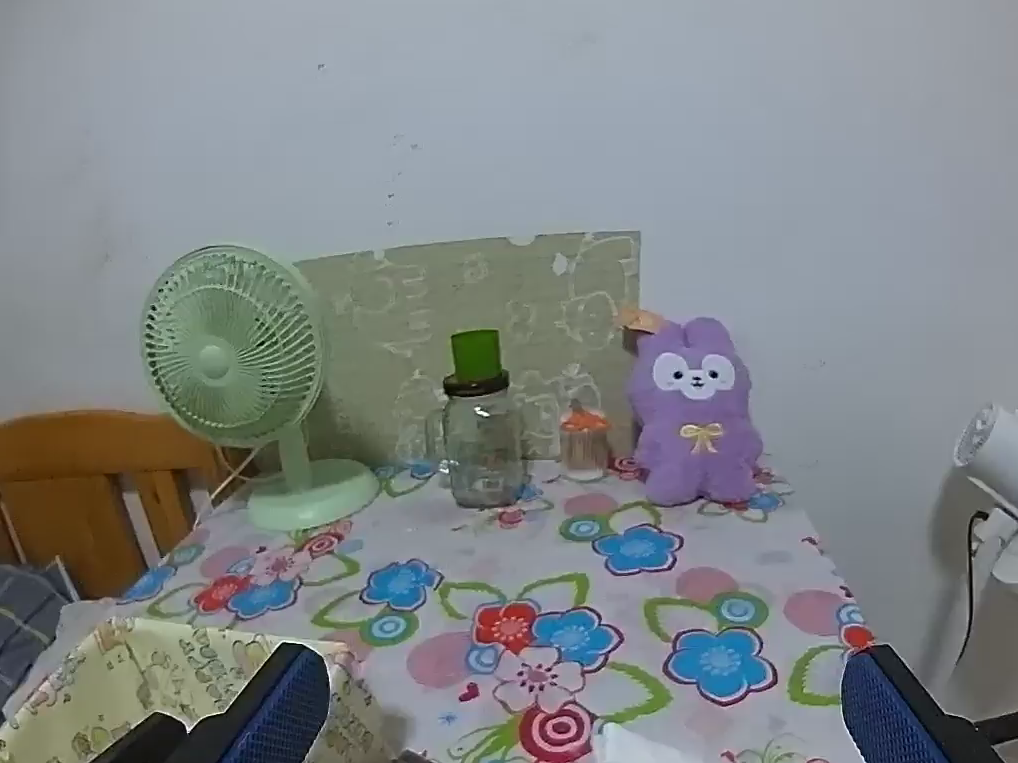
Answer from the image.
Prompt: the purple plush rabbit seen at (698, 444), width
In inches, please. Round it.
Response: approximately 5 in

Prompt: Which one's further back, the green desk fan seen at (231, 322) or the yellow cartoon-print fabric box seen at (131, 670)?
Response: the green desk fan

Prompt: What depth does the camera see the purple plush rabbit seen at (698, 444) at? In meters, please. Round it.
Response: approximately 0.64 m

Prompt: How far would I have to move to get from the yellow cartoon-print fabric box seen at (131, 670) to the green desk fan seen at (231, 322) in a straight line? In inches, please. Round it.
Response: approximately 13 in

